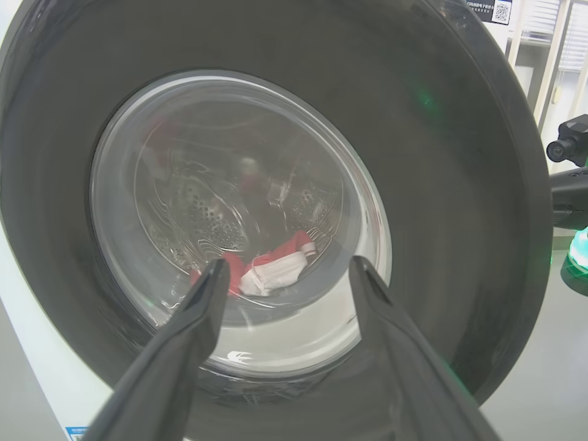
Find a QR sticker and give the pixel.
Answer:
(498,11)

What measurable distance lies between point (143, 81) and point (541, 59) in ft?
4.970

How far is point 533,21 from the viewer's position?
3.485 ft

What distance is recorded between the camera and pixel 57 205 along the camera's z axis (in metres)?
0.303

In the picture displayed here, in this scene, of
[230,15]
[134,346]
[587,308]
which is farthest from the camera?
[587,308]

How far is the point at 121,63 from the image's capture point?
263 millimetres

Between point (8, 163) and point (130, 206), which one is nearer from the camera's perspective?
point (8, 163)

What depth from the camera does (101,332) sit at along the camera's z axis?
1.131 ft

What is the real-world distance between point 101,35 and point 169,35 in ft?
0.189

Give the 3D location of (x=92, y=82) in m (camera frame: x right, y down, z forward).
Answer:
(-0.187, -0.128, 0.268)

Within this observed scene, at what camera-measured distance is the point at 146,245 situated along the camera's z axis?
389 millimetres

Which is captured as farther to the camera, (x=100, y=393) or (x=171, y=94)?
(x=100, y=393)

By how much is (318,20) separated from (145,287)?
0.350 m

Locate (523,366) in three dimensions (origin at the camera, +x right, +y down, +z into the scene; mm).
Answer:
(564, 360, 707)

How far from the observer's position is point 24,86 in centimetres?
25.3

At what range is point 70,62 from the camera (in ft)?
0.830

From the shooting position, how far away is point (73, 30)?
0.241 m

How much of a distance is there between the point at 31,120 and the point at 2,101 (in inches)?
1.16
